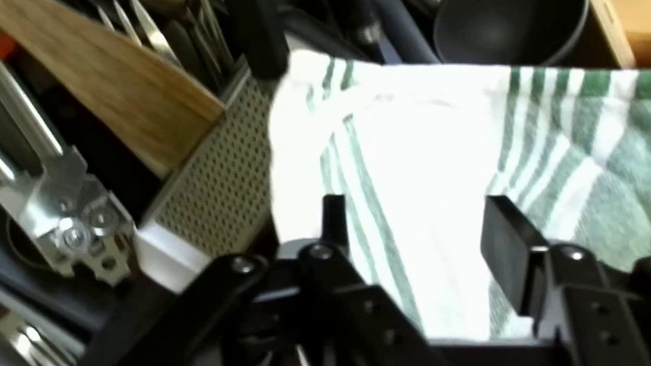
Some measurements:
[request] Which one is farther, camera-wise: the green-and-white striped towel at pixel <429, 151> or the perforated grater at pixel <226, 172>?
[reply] From the camera's viewpoint, the farther of the green-and-white striped towel at pixel <429, 151> and the perforated grater at pixel <226, 172> is the perforated grater.
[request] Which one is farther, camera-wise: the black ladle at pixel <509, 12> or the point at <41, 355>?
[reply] From the camera's viewpoint, the farther of the black ladle at pixel <509, 12> and the point at <41, 355> is the point at <41, 355>.
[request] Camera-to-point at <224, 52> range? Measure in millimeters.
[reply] Measured from the camera, the point at <224, 52> is 295 mm away.
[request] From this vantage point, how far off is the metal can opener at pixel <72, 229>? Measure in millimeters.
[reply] The camera's distance to the metal can opener at pixel <72, 229> comes out to 281 mm.
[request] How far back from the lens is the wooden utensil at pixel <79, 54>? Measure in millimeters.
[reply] The wooden utensil at pixel <79, 54> sits 253 mm from the camera.
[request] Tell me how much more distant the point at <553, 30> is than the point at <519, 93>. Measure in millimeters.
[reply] Taking the point at <519, 93> as the reference, the point at <553, 30> is farther away by 60 mm.
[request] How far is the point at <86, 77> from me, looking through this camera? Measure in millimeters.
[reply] From where the picture was taken, the point at <86, 77> is about 259 mm away.
